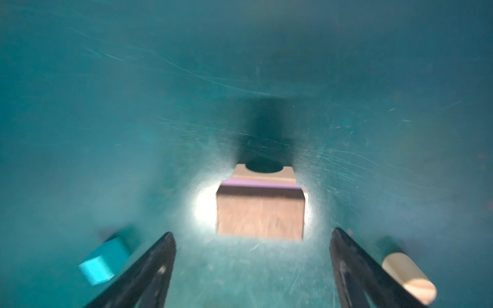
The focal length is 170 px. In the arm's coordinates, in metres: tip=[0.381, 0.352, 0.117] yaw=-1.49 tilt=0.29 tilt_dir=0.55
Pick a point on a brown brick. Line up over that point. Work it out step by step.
Brown brick: at (260, 213)
Going straight down, the gripper lands at: (250, 215)
Gap right in the image ≈ 0.007 m
Gap up in the image ≈ 0.001 m
Image right, in the arm's axes = (cos(yaw), sin(yaw)) = (cos(-1.49), sin(-1.49)) = (0.081, -0.997)
Image up, in the arm's axes = (-sin(yaw), cos(yaw)) = (0.997, 0.081)
Move = gap right * image right + gap up * image up = 0.007 * (0.081, -0.997) + 0.001 * (0.997, 0.081) = (0.002, -0.007) m
Target = tip + move = (0.381, 0.352) + (0.002, -0.007) = (0.383, 0.345) m
Length of the move = sqrt(0.002^2 + (-0.007)^2) = 0.007 m
Already lined up (within 0.02 m)? 0.007 < 0.02, so yes
